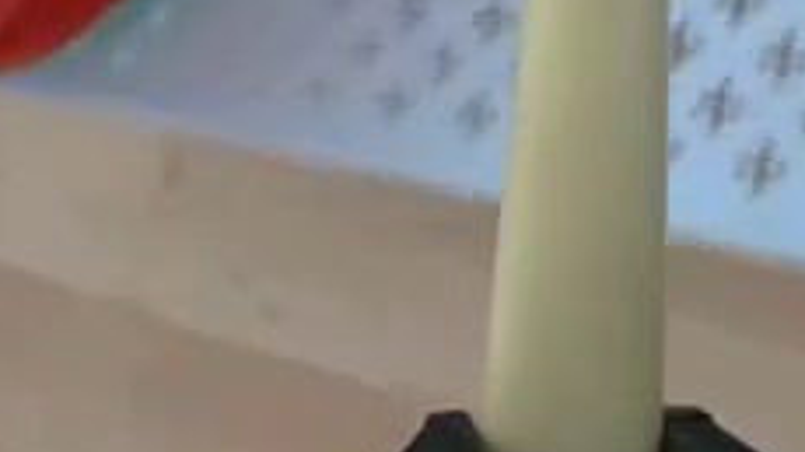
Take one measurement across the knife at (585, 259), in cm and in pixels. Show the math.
Real size ≈ 1.6 cm
Endpoints: (496, 259), (664, 259)
Apparent size = 664 - 496 = 168 px
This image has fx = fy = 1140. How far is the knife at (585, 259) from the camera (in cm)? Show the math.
Depth = focal length × real size / apparent size = 1140 × 1.6 / 168 = 10.9 cm
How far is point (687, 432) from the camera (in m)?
0.099
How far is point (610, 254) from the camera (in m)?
0.106
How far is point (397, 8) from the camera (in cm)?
19.4
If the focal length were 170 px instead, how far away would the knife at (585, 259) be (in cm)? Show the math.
Depth = focal length × real size / apparent size = 170 × 1.6 / 168 = 1.6 cm
